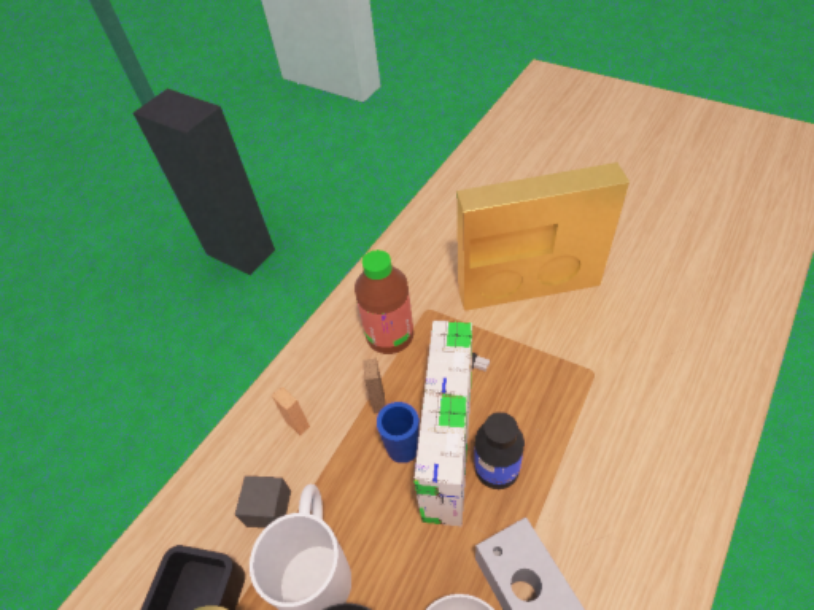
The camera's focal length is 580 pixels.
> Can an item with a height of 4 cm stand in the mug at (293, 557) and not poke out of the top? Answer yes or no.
yes
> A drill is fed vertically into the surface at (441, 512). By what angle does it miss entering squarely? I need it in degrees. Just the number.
90
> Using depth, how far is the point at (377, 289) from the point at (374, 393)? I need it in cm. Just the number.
11
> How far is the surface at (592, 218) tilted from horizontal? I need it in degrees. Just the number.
90
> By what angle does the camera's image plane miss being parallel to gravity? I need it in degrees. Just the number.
52
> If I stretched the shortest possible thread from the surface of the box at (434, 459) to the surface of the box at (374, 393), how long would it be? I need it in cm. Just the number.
5
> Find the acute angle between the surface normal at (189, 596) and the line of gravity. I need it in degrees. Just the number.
0
